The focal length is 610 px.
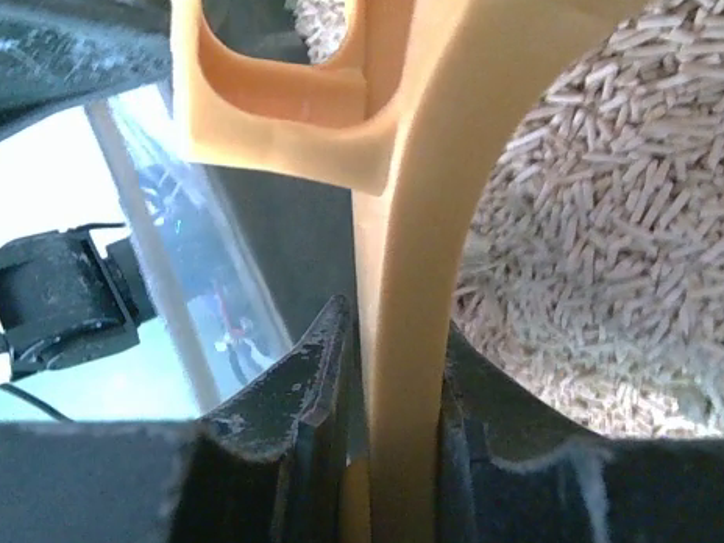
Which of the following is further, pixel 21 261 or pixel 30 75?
pixel 21 261

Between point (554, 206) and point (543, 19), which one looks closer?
point (543, 19)

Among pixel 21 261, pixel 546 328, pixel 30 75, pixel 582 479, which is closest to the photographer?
pixel 582 479

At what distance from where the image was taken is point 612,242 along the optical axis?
0.393 feet

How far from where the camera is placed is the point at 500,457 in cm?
6.6

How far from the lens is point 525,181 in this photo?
130mm

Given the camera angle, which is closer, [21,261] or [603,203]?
[603,203]

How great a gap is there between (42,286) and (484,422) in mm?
374

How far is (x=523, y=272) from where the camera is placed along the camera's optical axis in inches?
5.55

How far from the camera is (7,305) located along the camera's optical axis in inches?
14.80

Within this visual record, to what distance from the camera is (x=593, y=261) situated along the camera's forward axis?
12.5 cm

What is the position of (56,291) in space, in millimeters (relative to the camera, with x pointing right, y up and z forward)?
(-190, -12, 390)

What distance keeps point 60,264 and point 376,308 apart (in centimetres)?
37.5

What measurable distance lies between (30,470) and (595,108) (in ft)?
0.34

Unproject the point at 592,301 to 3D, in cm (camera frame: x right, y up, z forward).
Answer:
(5.0, -0.7, 13.0)

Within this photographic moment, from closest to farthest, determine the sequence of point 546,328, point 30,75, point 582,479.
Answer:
point 582,479, point 30,75, point 546,328

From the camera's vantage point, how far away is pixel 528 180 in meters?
0.13

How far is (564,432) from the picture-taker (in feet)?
0.26

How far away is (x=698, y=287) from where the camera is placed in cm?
10.8

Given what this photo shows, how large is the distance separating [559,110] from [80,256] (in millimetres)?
369

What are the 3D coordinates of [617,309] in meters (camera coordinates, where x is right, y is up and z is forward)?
(0.054, -0.008, 0.126)

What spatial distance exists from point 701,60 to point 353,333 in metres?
0.08

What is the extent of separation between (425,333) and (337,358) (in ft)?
0.12
